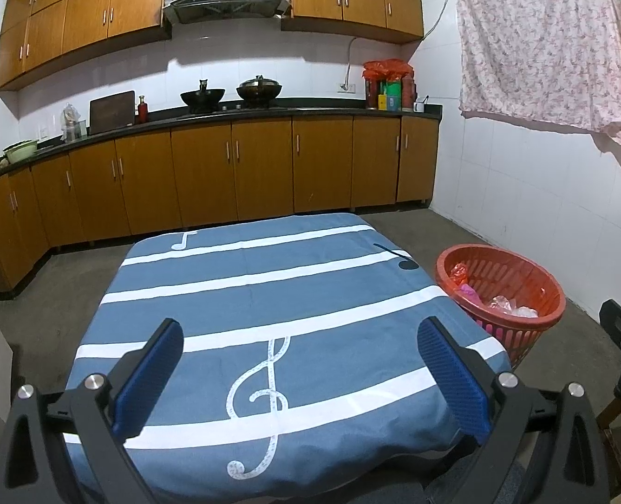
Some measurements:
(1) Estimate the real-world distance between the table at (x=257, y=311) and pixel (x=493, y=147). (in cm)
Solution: 181.7 cm
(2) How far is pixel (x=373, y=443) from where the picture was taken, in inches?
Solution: 8.5 in
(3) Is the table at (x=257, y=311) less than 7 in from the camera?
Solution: no
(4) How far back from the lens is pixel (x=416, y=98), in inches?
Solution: 81.4 in
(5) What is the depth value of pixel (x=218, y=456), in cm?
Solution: 19.6 cm
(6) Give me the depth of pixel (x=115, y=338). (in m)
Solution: 0.314 m
